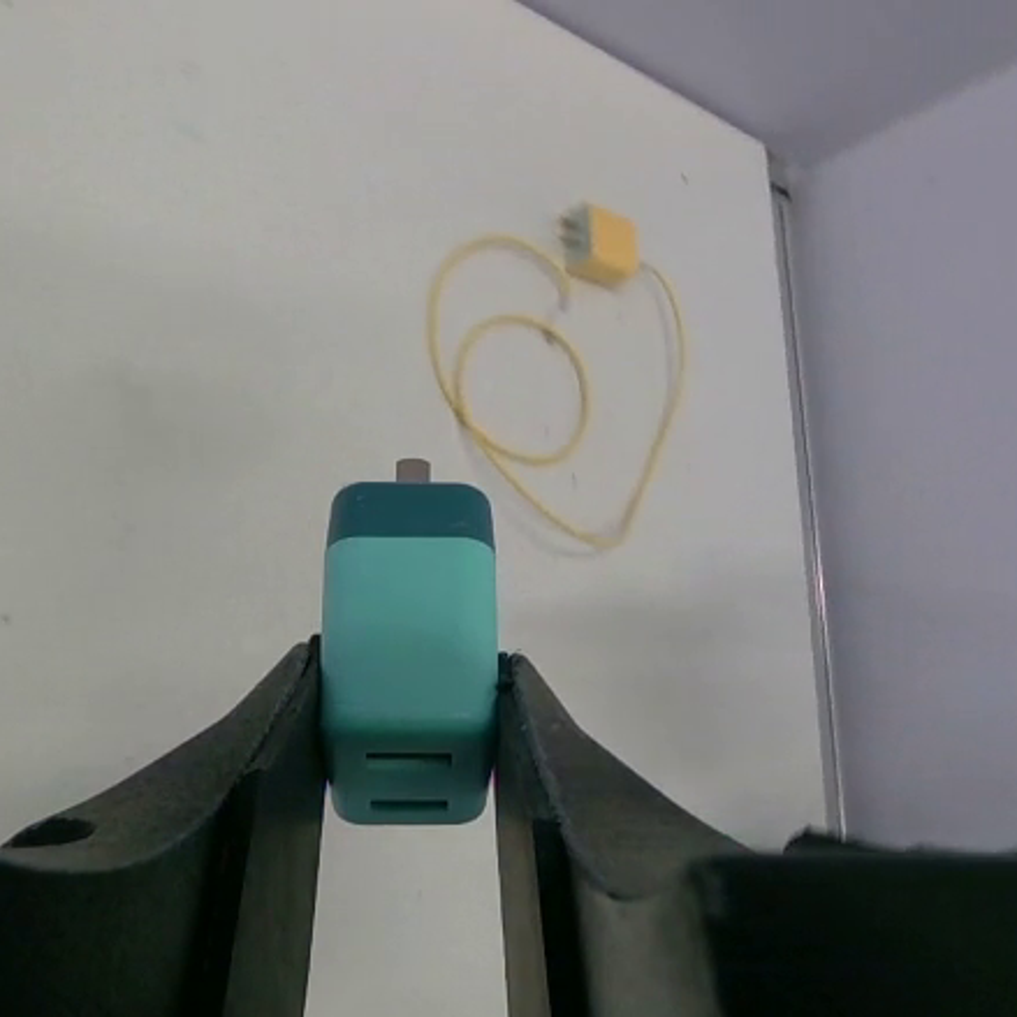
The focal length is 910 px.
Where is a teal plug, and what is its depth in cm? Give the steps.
Location: (408, 638)
Opposite edges: (323, 642), (496, 642)
Size in pixels = 496 - 323 = 173 px
True size ≈ 2.5 cm
Depth = focal length × true size / size in pixels = 910 × 2.5 / 173 = 13.2 cm
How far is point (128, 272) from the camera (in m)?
0.415
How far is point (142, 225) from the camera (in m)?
0.422
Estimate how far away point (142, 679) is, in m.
0.396
